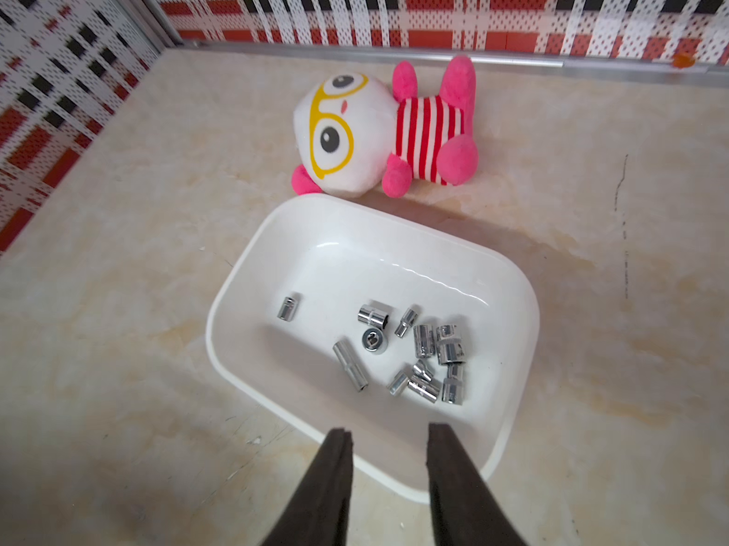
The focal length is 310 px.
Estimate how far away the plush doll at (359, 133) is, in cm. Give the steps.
True size ~ 17.9 cm
Edge pixels: (297, 140), (472, 121)
Size in pixels = sqrt((472 - 297)**2 + (140 - 121)**2) = 176 px
Distance = focal length * true size / size in pixels = 310 * 17.9 / 176 = 31.5 cm
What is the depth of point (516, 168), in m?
0.338
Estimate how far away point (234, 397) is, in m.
0.302
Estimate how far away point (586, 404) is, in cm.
24.4
